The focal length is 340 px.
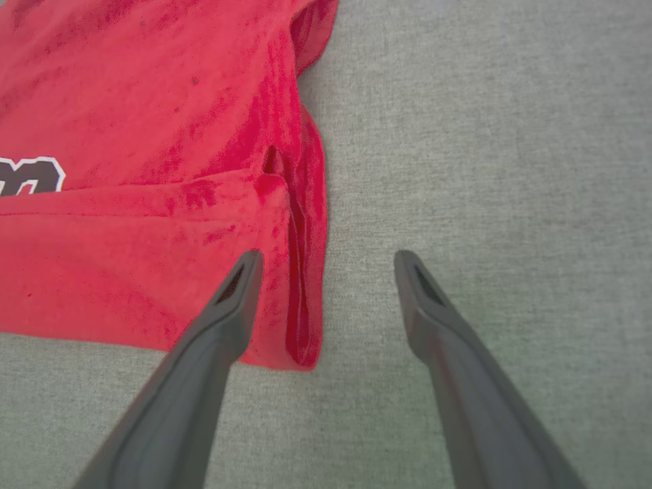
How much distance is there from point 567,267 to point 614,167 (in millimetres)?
47

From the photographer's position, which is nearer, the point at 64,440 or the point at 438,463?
the point at 438,463

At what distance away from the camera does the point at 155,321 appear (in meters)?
0.148

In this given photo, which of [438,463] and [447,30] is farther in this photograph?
[447,30]

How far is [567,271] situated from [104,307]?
199 millimetres

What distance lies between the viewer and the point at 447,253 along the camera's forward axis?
13.4 cm

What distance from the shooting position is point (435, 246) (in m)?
0.135

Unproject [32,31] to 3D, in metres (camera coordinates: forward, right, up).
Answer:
(0.218, -0.205, 0.149)

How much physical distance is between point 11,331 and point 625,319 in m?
0.273

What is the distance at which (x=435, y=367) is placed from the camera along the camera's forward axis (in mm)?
77

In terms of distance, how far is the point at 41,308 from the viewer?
158mm

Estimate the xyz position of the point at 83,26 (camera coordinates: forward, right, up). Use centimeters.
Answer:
(20.7, -15.8, 14.2)

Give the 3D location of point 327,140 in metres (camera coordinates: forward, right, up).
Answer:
(0.153, 0.001, 0.048)

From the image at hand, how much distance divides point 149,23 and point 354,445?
25.9 centimetres

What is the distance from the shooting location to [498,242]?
131mm

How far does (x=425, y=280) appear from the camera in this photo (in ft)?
0.303

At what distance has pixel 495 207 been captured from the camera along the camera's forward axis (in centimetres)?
13.4

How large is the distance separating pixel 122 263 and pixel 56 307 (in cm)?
4.3

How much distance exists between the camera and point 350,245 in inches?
5.54

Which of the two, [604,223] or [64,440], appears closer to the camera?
[604,223]
